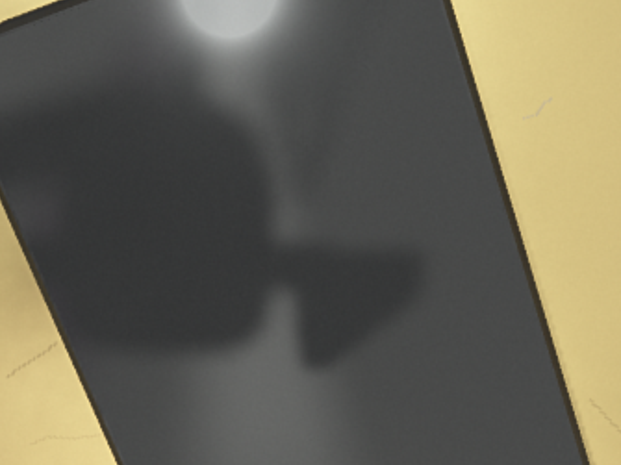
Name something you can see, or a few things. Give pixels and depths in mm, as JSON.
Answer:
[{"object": "phone", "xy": [295, 269], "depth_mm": 156}]

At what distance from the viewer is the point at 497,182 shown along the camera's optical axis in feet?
0.51

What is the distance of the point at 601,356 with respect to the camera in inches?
6.92

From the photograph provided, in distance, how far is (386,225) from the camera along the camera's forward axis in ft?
0.51

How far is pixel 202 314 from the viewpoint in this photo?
0.16m

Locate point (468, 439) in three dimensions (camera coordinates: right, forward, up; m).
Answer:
(0.027, 0.169, -0.035)

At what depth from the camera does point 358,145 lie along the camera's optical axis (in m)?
0.15

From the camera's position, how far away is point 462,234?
0.16 meters

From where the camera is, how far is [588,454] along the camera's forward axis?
0.597 ft

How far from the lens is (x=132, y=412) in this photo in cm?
16.1
